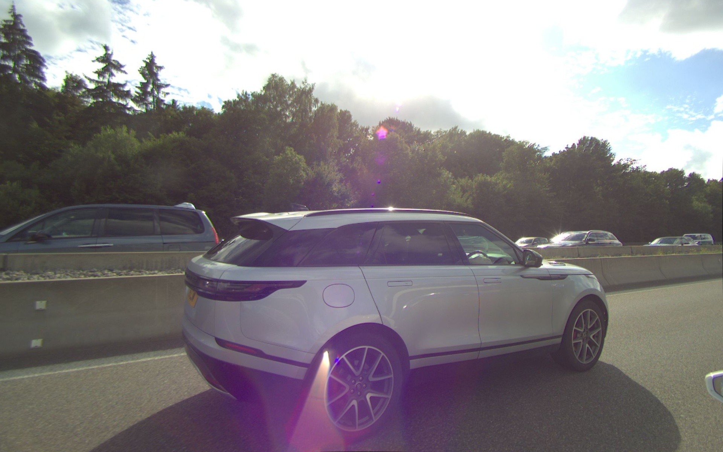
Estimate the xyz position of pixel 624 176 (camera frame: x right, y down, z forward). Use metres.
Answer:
(48.57, -9.41, 69.13)

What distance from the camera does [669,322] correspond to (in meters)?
6.13

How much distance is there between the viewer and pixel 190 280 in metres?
2.13

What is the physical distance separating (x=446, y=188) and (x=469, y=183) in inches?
270

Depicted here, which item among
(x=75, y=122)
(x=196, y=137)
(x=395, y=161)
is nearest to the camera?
(x=395, y=161)

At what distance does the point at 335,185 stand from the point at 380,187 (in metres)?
5.95

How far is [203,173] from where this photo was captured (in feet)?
140

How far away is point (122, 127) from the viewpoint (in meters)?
38.1

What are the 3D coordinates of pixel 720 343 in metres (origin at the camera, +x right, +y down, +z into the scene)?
(4.84, 1.49, 5.03)

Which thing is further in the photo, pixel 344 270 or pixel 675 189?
pixel 675 189

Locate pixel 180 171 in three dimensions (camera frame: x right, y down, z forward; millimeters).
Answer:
(-20811, -6268, 42034)

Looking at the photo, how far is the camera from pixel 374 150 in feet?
136

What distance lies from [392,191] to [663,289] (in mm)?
32931

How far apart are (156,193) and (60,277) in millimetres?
39563

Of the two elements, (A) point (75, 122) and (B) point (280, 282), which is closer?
(B) point (280, 282)

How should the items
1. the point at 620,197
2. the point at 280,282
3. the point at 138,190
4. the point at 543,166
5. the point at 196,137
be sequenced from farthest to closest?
the point at 620,197
the point at 543,166
the point at 196,137
the point at 138,190
the point at 280,282

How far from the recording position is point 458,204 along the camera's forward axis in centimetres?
4584

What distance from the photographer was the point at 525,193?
5086 cm

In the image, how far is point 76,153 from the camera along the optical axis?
35910 mm

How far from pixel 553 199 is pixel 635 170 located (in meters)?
36.5

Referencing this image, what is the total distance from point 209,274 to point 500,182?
51932 millimetres

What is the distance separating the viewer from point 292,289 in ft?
7.72
